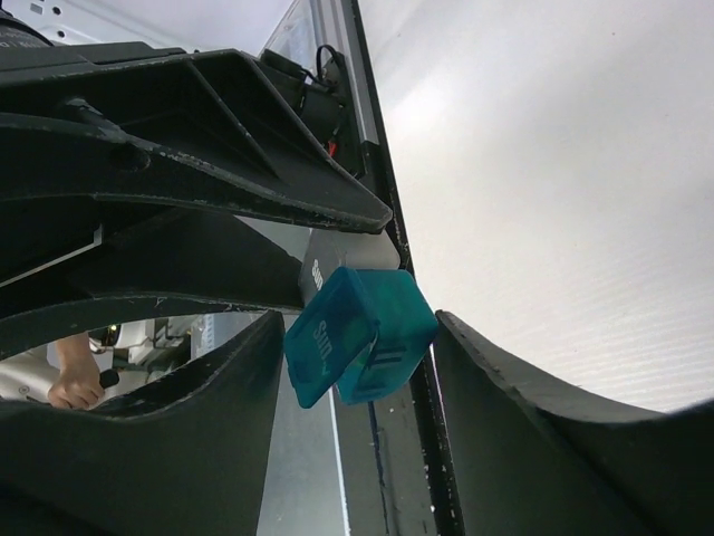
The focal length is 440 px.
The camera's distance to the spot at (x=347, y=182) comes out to 15.0 cm.
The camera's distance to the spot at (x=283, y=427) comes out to 56.4 cm.
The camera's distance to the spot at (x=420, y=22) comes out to 47.2 cm.
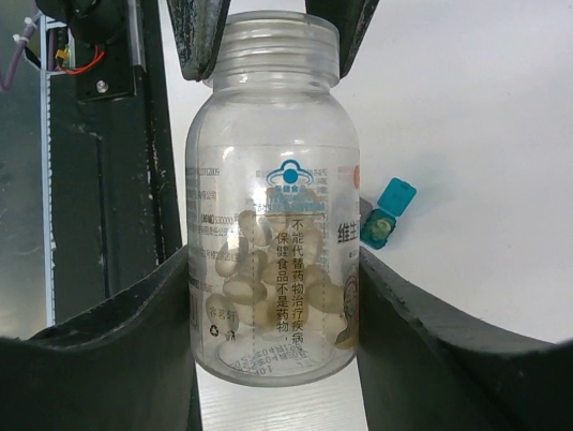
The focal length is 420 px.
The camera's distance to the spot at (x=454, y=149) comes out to 48.6 cm.
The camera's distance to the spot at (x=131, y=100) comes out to 50.6 cm.
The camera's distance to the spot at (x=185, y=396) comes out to 12.0 cm.
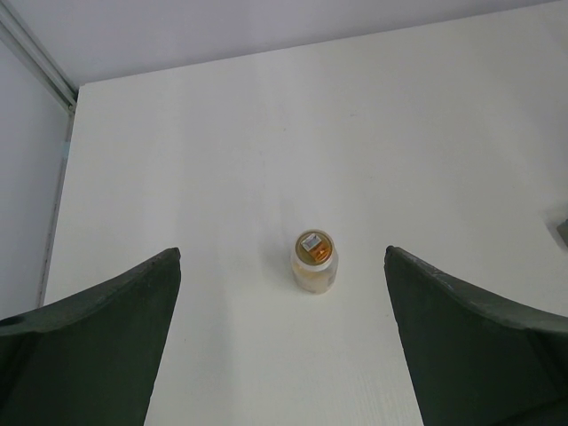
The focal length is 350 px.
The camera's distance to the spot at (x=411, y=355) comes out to 12.0 cm.
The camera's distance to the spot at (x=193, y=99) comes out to 56.9 cm.
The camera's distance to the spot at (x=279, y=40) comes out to 59.5 cm.
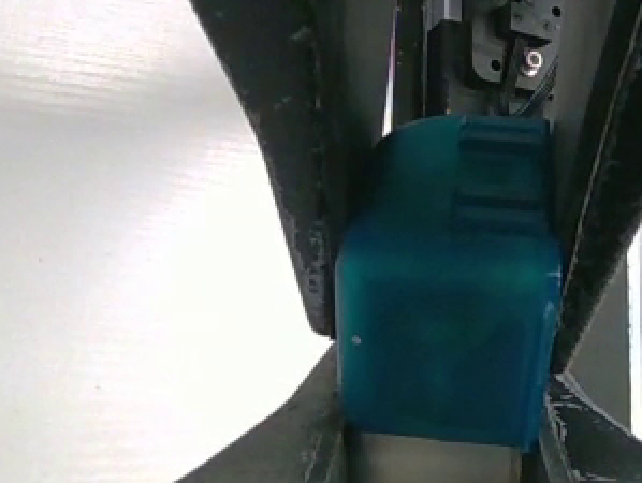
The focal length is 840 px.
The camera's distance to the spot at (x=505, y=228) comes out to 9.4 cm.
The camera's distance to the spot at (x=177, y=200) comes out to 37.8 cm.
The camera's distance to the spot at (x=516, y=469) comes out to 10.5 cm.
